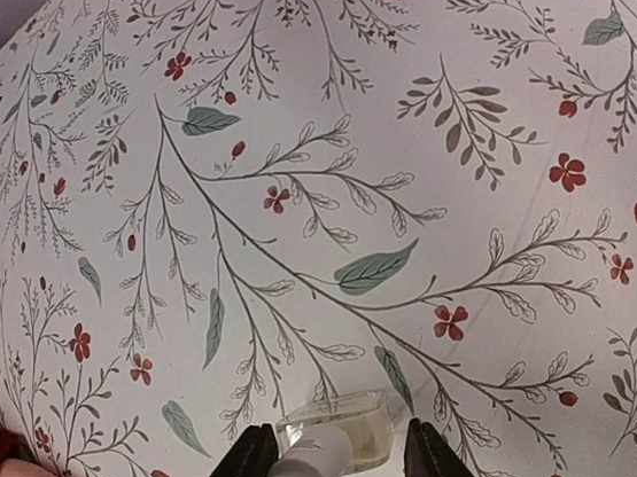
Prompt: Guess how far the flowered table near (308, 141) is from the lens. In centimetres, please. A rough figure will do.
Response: 17

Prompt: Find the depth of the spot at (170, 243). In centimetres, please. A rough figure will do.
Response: 18

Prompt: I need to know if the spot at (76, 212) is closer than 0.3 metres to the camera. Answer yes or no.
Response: yes

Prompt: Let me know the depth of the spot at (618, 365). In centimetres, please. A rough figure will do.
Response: 12

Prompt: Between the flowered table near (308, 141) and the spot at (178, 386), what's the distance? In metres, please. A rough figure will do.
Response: 0.12

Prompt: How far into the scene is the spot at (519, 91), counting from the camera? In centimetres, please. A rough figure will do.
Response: 15

